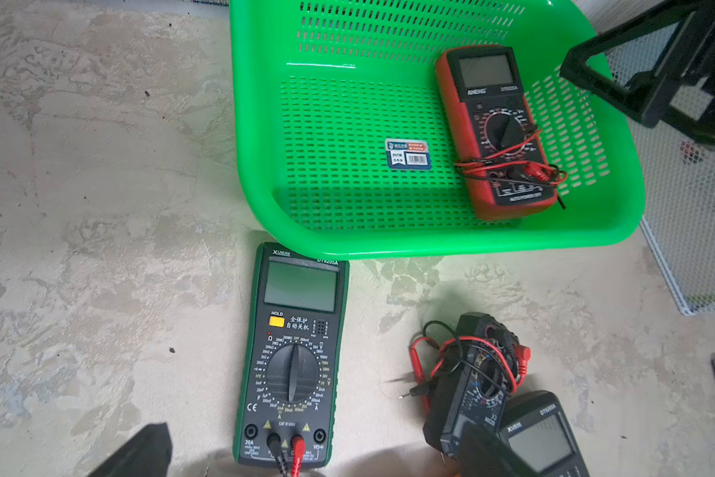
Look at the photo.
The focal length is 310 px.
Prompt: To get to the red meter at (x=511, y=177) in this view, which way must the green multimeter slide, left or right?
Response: right

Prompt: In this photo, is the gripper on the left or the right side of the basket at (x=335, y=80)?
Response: left

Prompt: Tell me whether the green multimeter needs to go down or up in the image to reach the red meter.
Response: up

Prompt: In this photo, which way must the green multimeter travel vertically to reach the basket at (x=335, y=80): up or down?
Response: up

